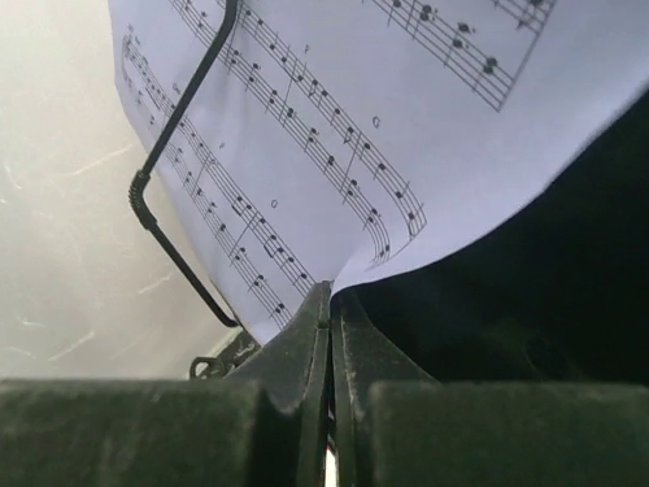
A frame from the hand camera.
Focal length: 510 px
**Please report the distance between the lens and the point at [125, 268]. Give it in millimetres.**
approx. 659mm

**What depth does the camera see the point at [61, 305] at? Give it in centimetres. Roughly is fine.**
approx. 61cm

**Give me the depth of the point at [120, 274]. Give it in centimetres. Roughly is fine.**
approx. 66cm

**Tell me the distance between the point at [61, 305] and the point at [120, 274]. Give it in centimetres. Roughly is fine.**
approx. 8cm

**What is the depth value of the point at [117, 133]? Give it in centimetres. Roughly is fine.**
approx. 59cm

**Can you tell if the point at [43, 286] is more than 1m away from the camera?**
nope

